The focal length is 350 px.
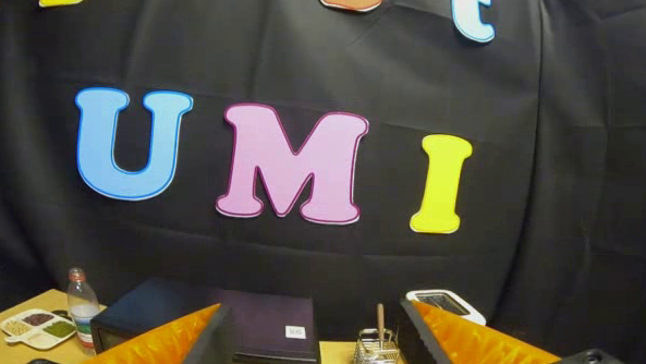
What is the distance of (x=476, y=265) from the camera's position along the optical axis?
96.5cm

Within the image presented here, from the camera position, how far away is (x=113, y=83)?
0.76 metres

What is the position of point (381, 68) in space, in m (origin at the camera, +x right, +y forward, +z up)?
(0.155, 0.865, 0.339)

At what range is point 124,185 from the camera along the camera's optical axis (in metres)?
0.79

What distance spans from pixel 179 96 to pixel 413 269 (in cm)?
80.9

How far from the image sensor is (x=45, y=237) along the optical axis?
76.6 cm

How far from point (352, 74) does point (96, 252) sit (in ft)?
2.89

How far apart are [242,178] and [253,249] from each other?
0.20 m

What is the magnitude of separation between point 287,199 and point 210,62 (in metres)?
0.44

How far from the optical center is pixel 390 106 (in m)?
0.88

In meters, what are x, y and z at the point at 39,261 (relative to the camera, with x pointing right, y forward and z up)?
(-0.849, 0.771, -0.308)

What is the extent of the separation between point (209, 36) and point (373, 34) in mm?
434

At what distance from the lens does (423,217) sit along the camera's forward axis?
0.92 m

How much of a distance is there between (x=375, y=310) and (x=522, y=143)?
71.6 cm

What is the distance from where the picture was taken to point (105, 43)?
0.74 meters

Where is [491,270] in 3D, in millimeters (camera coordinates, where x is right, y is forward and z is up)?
(524, 978, -332)

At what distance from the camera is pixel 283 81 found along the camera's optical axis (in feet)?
2.70

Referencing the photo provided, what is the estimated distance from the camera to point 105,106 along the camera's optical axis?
761 mm
